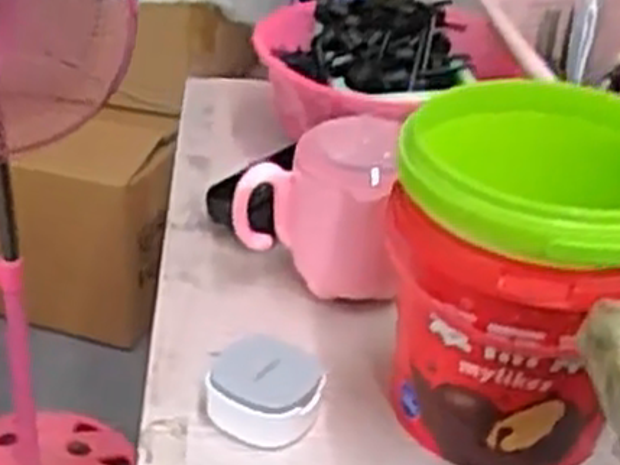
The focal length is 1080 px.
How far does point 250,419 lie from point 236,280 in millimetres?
141

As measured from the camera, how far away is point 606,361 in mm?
383

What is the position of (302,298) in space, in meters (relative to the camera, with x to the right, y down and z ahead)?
(-0.005, 0.039, 0.636)

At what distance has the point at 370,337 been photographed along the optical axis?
617 millimetres

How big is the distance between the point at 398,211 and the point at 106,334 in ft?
4.283

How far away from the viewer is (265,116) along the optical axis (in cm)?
81.3

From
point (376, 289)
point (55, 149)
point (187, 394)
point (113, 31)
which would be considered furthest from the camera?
point (55, 149)

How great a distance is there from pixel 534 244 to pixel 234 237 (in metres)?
0.269

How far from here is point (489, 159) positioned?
1.807ft

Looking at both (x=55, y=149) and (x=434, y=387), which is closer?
(x=434, y=387)

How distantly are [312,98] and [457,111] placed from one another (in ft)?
0.764

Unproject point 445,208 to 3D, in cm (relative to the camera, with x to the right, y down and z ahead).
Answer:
(5.6, -1.0, 45.7)

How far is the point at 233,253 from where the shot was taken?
0.675 meters

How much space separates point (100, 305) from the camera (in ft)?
5.623

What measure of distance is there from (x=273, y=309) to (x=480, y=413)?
15.3 centimetres

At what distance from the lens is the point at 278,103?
80.1 cm

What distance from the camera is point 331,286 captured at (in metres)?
0.638

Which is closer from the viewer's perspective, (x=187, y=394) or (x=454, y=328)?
(x=454, y=328)

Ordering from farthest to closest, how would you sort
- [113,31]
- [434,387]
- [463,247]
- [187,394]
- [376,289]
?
[113,31], [376,289], [187,394], [434,387], [463,247]

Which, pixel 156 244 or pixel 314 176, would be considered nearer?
pixel 314 176

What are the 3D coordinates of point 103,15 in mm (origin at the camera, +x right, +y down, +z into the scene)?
(-211, -221, 1095)

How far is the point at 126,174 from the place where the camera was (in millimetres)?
1605
